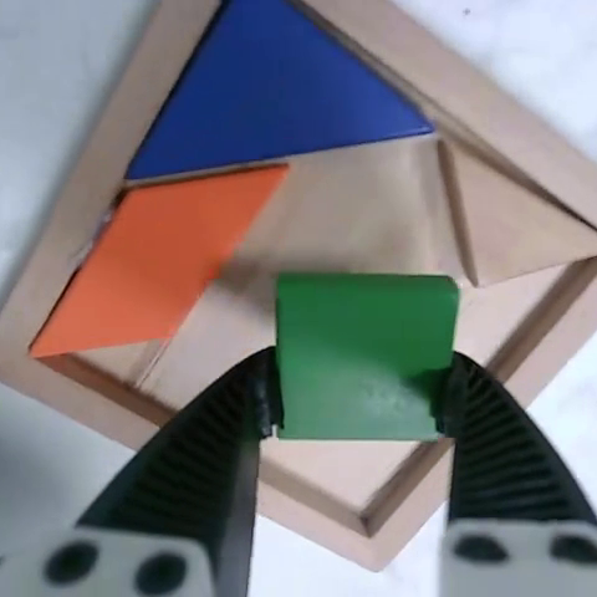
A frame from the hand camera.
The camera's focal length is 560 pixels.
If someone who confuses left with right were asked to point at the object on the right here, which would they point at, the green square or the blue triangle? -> The blue triangle.
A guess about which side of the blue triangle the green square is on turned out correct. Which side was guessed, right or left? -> Right.
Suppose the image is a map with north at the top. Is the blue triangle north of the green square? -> Yes.
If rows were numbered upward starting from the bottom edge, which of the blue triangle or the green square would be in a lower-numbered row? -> The green square.
